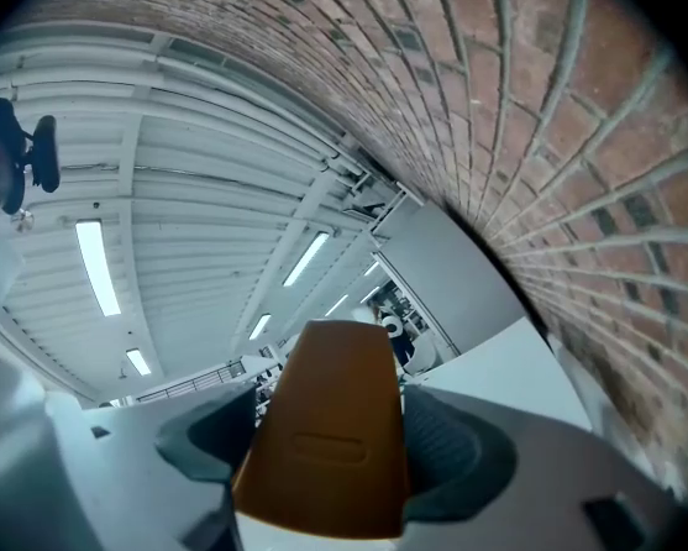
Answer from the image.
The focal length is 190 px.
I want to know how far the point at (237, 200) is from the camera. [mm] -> 1838mm
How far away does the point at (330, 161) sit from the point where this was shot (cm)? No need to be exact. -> 177cm
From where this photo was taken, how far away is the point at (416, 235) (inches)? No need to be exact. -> 48in
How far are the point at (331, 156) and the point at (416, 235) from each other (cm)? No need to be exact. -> 115cm
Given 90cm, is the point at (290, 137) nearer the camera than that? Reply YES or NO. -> NO
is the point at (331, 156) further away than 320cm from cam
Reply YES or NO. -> NO
